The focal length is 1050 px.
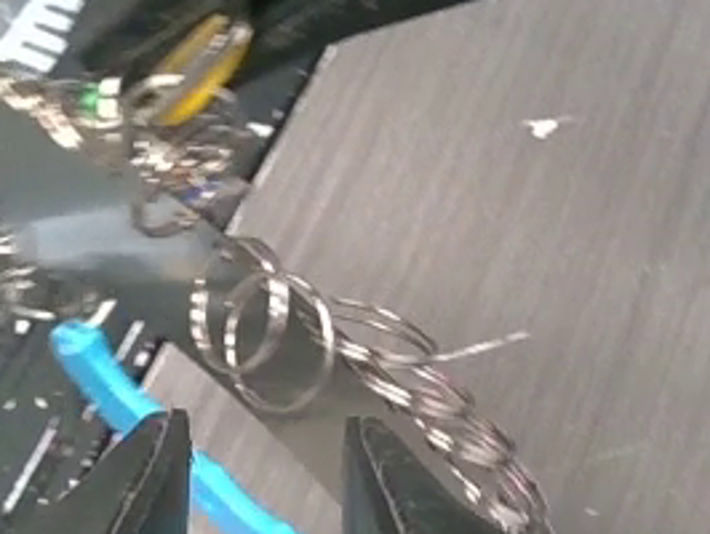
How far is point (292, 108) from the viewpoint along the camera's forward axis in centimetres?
46.4

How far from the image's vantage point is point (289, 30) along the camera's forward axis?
143 millimetres

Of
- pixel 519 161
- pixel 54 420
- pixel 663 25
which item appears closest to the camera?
pixel 54 420

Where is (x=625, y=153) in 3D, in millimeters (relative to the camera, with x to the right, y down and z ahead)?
(116, -48, 463)

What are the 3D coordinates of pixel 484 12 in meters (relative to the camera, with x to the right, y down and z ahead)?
(0.058, -0.116, 0.488)

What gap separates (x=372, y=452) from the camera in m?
0.124

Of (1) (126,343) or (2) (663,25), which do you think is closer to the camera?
(1) (126,343)

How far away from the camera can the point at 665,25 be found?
0.492 metres

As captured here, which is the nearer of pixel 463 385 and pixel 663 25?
pixel 463 385

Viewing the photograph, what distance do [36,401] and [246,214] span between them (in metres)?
0.115

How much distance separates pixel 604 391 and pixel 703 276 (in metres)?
0.068

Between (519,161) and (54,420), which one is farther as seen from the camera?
(519,161)

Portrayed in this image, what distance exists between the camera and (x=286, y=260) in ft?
1.408

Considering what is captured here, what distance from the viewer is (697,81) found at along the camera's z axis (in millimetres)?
481

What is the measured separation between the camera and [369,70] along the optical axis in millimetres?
471

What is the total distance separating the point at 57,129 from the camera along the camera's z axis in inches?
6.51

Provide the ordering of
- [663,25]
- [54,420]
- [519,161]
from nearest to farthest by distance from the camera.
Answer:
[54,420], [519,161], [663,25]

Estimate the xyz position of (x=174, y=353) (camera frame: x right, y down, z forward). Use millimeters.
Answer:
(-71, 34, 410)

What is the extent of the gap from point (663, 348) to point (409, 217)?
114 millimetres

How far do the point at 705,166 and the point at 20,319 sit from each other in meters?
0.295

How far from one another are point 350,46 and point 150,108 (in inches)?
13.21

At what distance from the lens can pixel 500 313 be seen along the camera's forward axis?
42.7 cm

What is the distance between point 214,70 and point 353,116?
0.321 m
